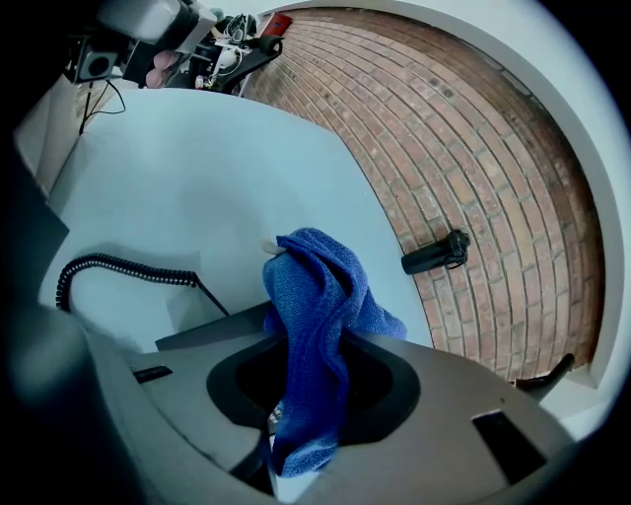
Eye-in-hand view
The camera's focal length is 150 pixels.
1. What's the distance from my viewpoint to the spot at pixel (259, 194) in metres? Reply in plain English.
It's 0.222 m away.
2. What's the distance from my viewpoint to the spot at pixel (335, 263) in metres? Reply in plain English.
It's 0.102 m away.
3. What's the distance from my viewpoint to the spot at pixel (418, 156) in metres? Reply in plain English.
It's 0.389 m away.
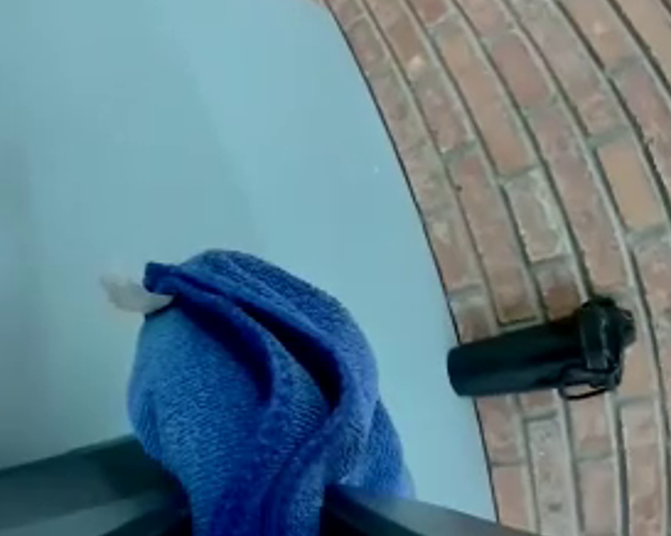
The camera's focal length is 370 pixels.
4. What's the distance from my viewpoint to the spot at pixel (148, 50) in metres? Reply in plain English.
It's 0.257 m away.
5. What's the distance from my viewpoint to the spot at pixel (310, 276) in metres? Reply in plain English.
It's 0.315 m away.
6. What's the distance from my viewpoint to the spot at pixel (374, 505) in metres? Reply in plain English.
It's 0.080 m away.
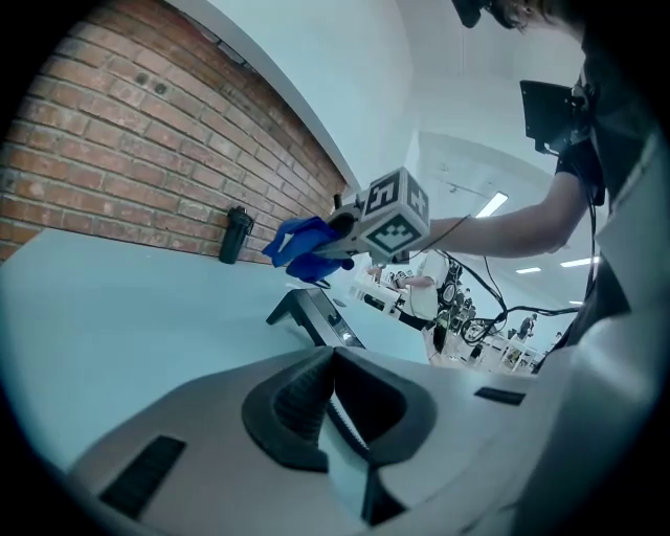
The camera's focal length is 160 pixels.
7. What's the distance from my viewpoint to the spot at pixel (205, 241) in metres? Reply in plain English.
It's 0.475 m away.
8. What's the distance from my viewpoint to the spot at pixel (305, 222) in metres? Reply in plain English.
It's 0.260 m away.
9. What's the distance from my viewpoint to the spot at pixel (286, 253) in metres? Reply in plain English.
It's 0.279 m away.
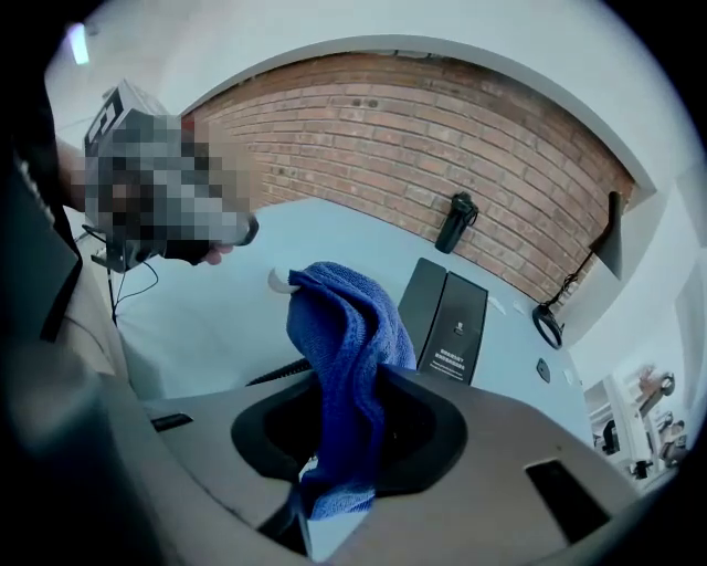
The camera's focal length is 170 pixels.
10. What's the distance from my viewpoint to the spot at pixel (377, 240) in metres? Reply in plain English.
It's 0.487 m away.
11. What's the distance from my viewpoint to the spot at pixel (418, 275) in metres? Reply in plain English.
It's 0.211 m away.
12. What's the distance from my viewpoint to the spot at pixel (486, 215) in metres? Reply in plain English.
It's 0.475 m away.
